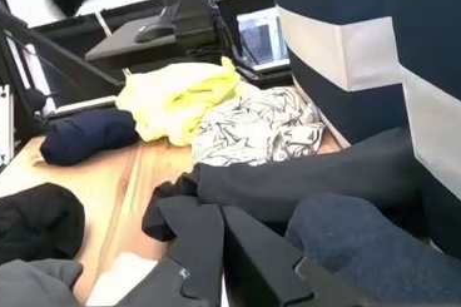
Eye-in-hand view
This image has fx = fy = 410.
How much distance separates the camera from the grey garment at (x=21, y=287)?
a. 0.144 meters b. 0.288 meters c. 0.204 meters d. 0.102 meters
b

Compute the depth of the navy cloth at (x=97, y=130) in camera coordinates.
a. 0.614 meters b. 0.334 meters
a

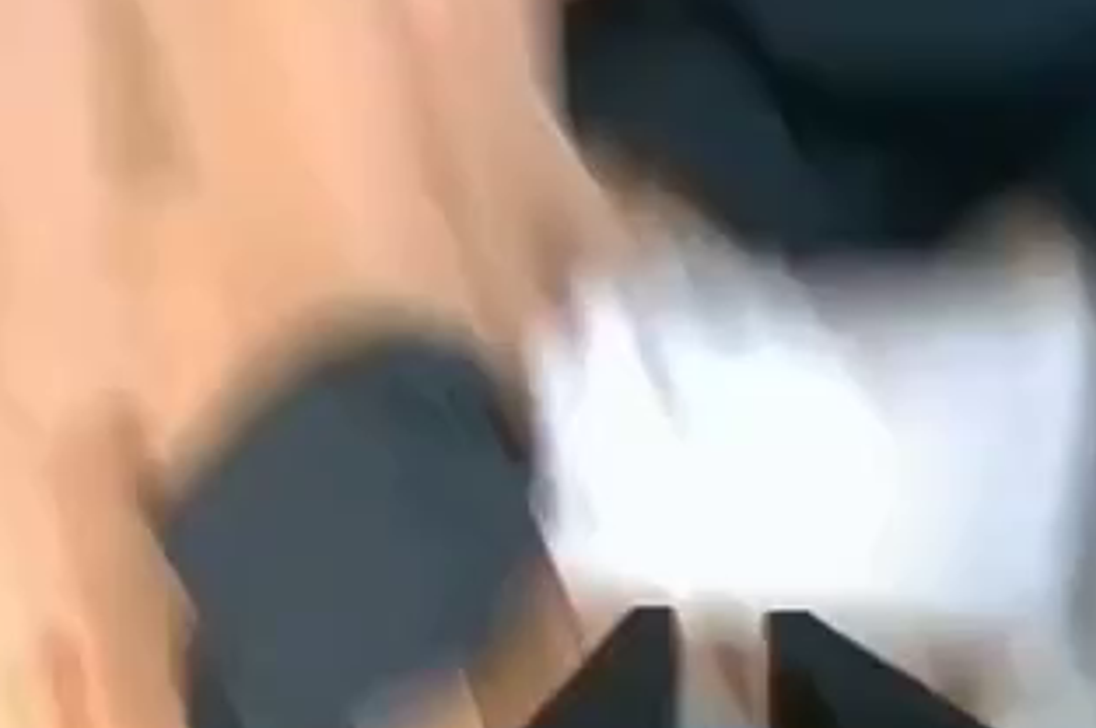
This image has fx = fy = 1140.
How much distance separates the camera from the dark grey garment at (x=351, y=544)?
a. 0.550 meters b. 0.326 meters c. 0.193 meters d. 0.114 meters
b

